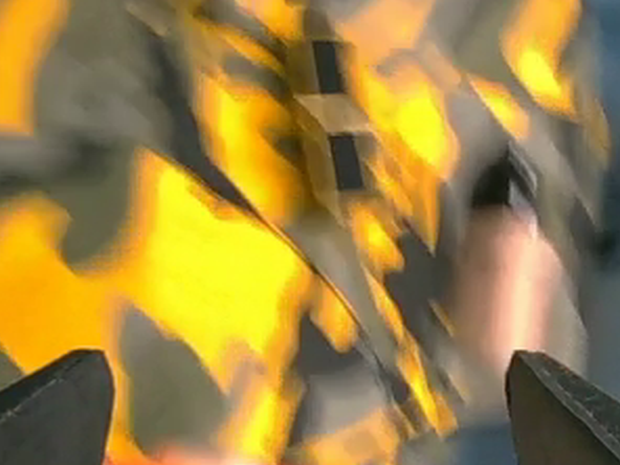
Input: How far apart are the point at column 440, row 82 and the point at column 415, row 153 in real space, point to point? Use a full sentence.
Output: The actual distance between the point at column 440, row 82 and the point at column 415, row 153 is close to 3.9 cm.
Input: If I drew a straight line from the point at column 323, row 153 to the point at column 116, row 319, how long would it be? Use a full sentence.
Output: From the point at column 323, row 153 to the point at column 116, row 319 it is 9.6 cm.
Input: what is distance of the point at column 415, row 153 to the camera
Use a full sentence.
Output: From where the picture was taken, the point at column 415, row 153 is about 33.7 cm away.
Input: How much distance separates the camera from the point at column 564, row 59? Use a full sentence.
Output: The camera sees the point at column 564, row 59 at a depth of 38.7 cm.
Input: Distance between the point at column 244, row 378 and the point at column 564, row 59 please
Use a full sentence.
Output: The estimated distance from the point at column 564, row 59 to the point at column 244, row 378 is 22.3 cm.
Input: Is the point at column 323, row 153 nearer than 14 cm to the camera or not?
Output: Nope
Input: How far into the scene is the point at column 116, row 319, counting from the camera? Use a full sentence.
Output: Along the camera's viewing axis, the point at column 116, row 319 is 27.0 cm out.
